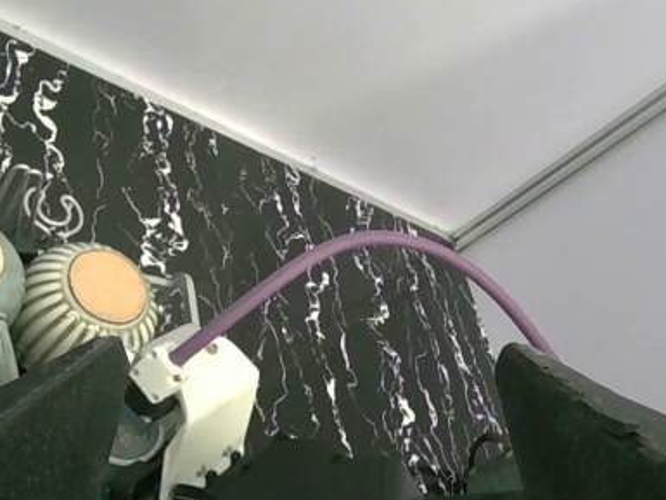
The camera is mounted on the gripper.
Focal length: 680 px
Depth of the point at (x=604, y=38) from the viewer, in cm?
92.5 cm
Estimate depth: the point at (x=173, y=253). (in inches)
27.6 in
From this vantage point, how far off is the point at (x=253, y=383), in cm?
33.0 cm
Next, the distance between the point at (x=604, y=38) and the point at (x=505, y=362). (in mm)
898 mm
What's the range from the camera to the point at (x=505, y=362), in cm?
14.9 cm
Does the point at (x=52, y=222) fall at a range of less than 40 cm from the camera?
Nope
